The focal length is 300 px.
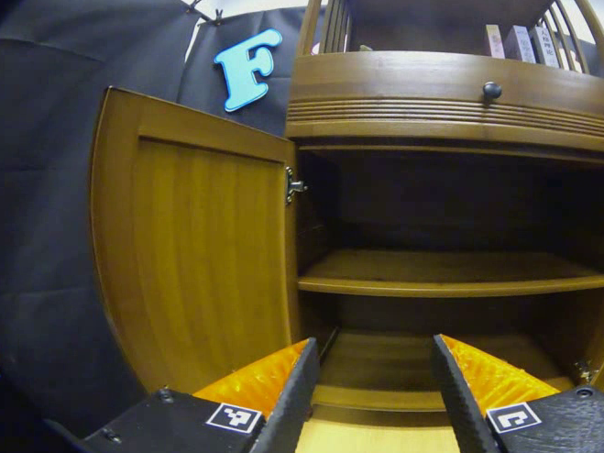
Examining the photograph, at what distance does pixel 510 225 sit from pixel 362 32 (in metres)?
0.821

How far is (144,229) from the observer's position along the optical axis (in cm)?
21.9

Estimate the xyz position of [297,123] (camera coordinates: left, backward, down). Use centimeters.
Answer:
(1.3, -39.4, -16.4)

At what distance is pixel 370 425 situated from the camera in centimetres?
49.7

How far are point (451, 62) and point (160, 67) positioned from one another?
0.977m

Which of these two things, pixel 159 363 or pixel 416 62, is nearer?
pixel 159 363

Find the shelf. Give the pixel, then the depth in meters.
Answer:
(455, 278), 0.429 meters

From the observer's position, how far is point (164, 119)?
0.217m

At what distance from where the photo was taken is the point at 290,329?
462 millimetres

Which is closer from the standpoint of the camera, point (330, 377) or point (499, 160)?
point (499, 160)

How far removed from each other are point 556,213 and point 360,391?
67.7 centimetres

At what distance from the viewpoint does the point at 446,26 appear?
635mm

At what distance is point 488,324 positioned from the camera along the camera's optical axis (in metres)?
0.704

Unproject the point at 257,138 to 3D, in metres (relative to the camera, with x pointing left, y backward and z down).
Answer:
(0.060, -0.345, -0.119)

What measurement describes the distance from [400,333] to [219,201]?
2.401 feet

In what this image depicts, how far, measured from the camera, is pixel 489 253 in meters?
0.582

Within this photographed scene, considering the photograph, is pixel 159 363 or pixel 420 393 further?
pixel 420 393

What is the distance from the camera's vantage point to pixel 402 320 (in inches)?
30.99
